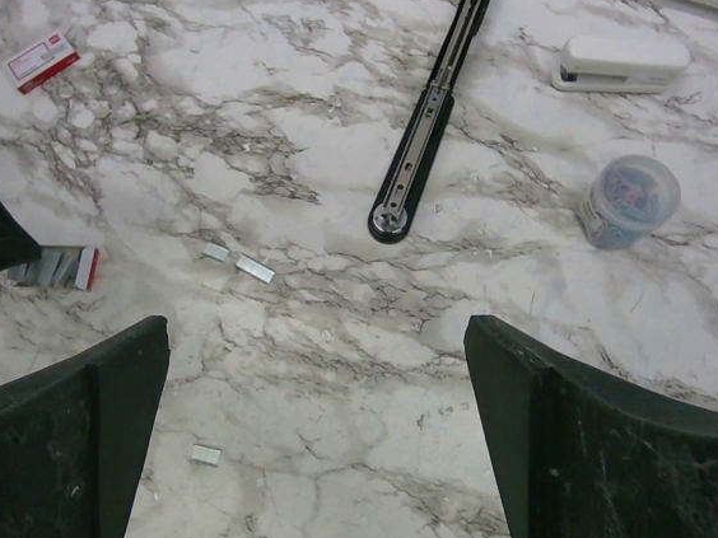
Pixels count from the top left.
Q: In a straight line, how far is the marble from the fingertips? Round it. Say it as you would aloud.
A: thirty-eight centimetres
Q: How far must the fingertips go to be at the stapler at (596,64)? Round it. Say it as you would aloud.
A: forty-one centimetres
